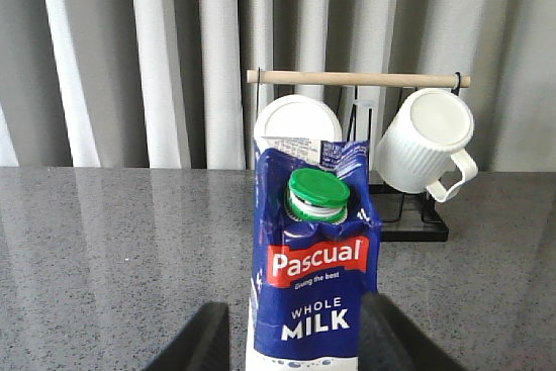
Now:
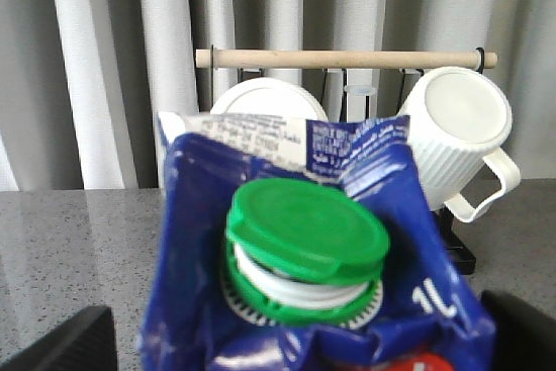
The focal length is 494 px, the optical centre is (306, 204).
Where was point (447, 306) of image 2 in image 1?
[367, 217]
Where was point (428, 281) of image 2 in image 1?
[362, 209]
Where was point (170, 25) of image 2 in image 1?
[223, 43]
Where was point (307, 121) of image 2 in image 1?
[321, 141]
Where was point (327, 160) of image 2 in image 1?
[329, 160]
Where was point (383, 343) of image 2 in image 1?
[343, 229]
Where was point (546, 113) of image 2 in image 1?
[524, 118]
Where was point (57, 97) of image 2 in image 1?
[132, 95]
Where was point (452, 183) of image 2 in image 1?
[430, 173]
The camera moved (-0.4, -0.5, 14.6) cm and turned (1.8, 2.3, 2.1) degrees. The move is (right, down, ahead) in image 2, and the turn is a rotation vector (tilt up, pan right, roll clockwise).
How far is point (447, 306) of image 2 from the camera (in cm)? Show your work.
Match in image 1: (367, 217)
Lens distortion: small
With the camera's turn undone = (367, 217) rotated by (-1.8, -2.3, -2.1) degrees = (348, 231)
Parallax in x = 348 - 447 = -99 px
Pixels from centre = 348 - 306 = 42 px
Depth = (focal length * move right - pixels from centre * move ahead) / parallax = (494 * (-0.4) - 42 * 14.6) / (-99) = (-197.6 - 613.2) / (-99) = -810.8 / (-99) = 8.2 cm
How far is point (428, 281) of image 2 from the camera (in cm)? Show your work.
Match in image 1: (362, 209)
Lens distortion: small
With the camera's turn undone = (362, 209) rotated by (-1.8, -2.3, -2.1) degrees = (342, 223)
Parallax in x = 342 - 428 = -86 px
Pixels from centre = 342 - 306 = 36 px
Depth = (focal length * move right - pixels from centre * move ahead) / parallax = (494 * (-0.4) - 36 * 14.6) / (-86) = (-197.6 - 525.6) / (-86) = -723.2 / (-86) = 8.4 cm
